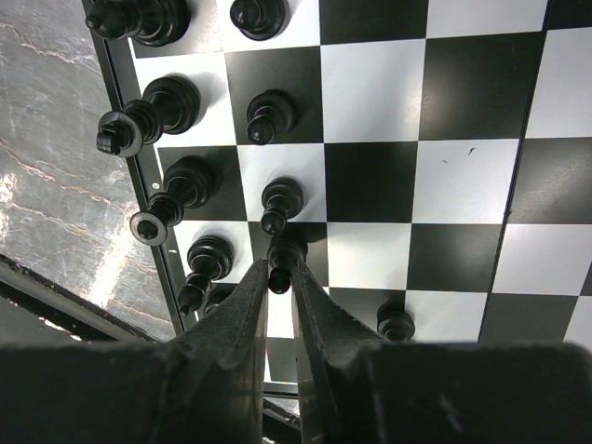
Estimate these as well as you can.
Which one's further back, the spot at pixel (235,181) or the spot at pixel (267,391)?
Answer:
The spot at pixel (267,391).
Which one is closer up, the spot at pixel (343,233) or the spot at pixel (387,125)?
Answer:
The spot at pixel (387,125).
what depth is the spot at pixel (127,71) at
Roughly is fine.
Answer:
14 cm.
